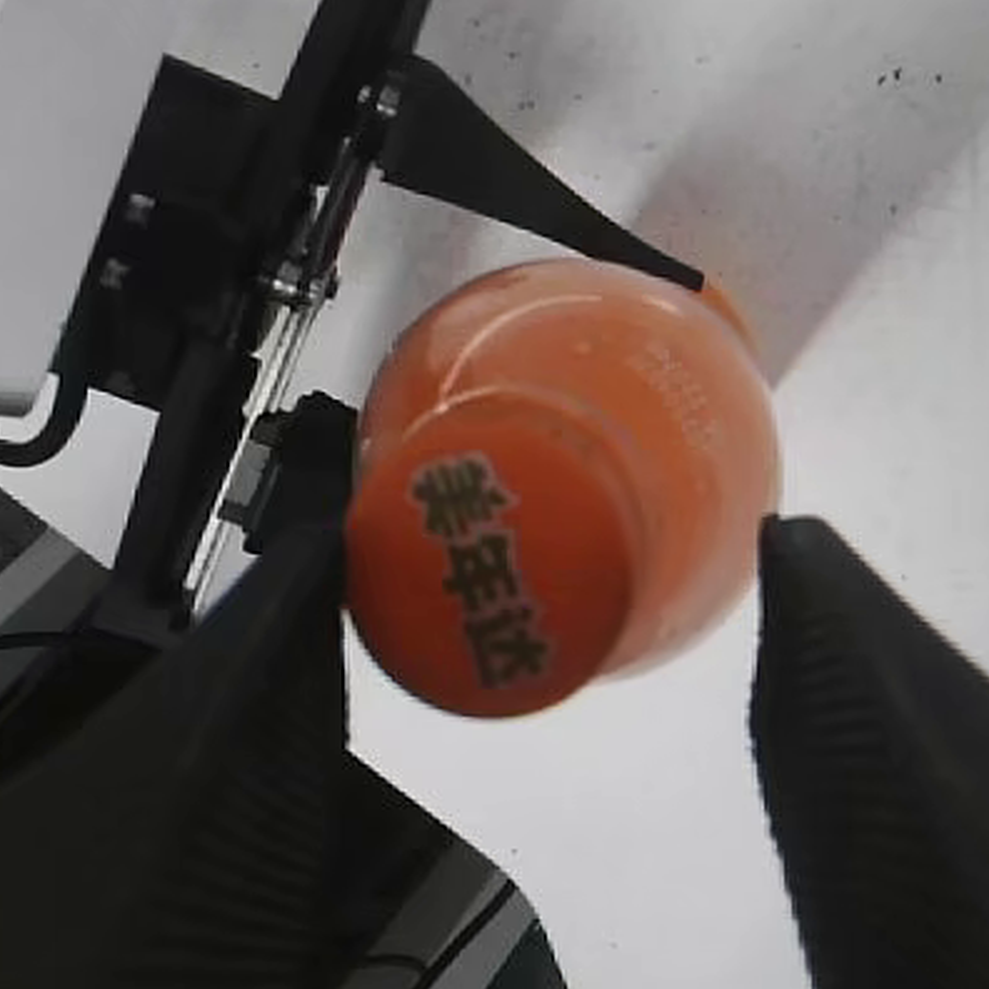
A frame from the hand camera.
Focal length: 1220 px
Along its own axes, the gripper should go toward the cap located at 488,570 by 0.7 cm to the left and 0.6 cm up.
